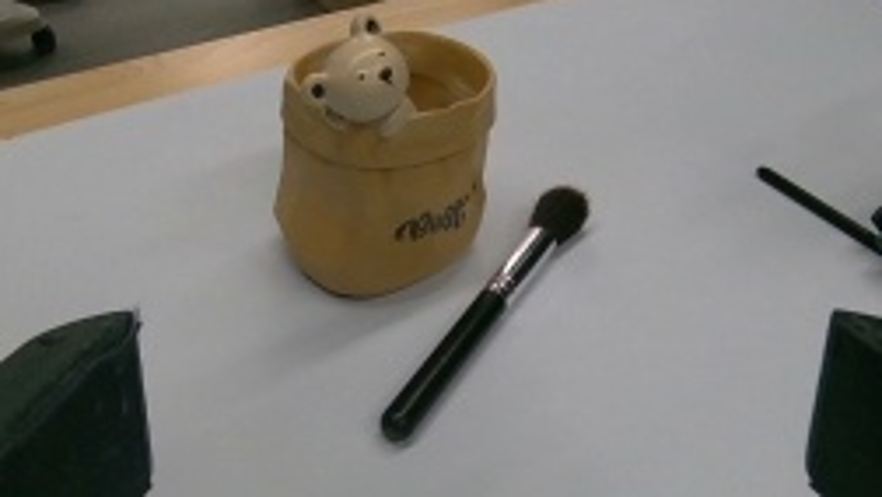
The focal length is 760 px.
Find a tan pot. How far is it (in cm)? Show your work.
Pixel: (383, 187)
Opposite edges: (285, 148), (483, 171)
Apparent span = √((483 − 285)² + (171 − 148)²) = 199 px
Actual span ≈ 7.4 cm
Depth = focal length × actual span / apparent span = 760 × 7.4 / 199 = 28.3 cm
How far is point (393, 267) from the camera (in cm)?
28.6
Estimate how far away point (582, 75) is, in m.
0.452
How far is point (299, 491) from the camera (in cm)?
23.4
